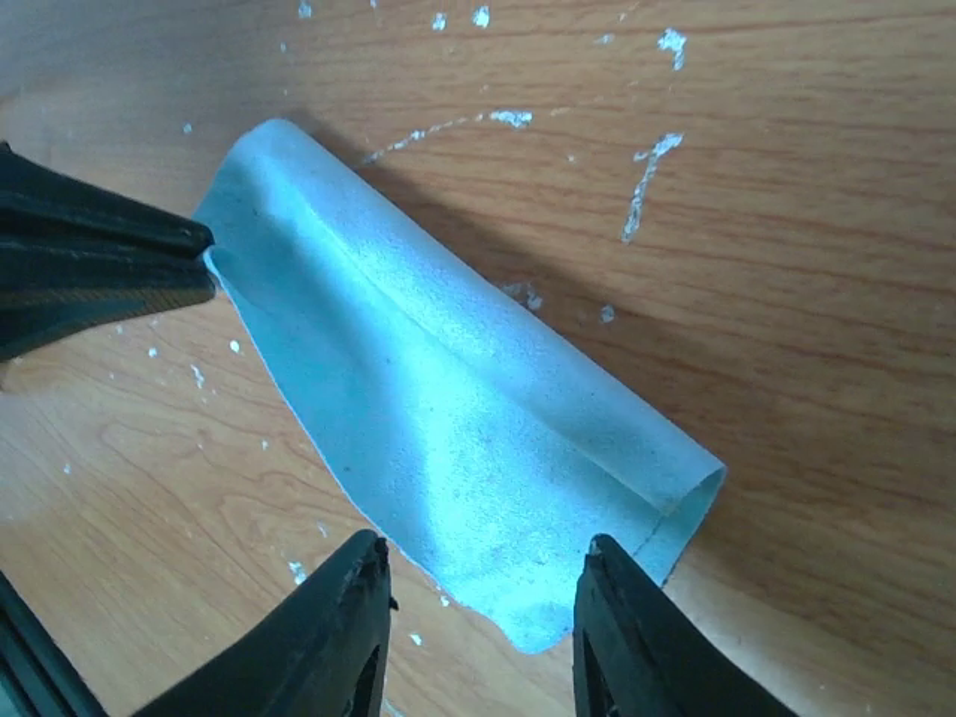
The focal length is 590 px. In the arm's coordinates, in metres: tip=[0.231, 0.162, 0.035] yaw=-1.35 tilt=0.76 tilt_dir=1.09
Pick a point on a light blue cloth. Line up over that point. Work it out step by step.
Light blue cloth: pixel (480, 439)
Going straight down, the gripper lands at: (563, 517)
Offset right in the picture ≈ -0.019 m
Offset up in the picture ≈ 0.014 m
Picture right, in the arm's axes = (cos(yaw), sin(yaw)) = (cos(-1.35), sin(-1.35)) = (0.219, -0.976)
Picture up, in the arm's axes = (-sin(yaw), cos(yaw)) = (0.976, 0.219)
Move = offset right * picture right + offset up * picture up = -0.019 * (0.219, -0.976) + 0.014 * (0.976, 0.219) = (0.010, 0.022) m
Goal = tip + move = (0.231, 0.162) + (0.010, 0.022) = (0.241, 0.184) m
Length of the move = sqrt(0.010^2 + 0.022^2) = 0.024 m
Already lined up (within 0.02 m)? 0.024 >= 0.02, so no
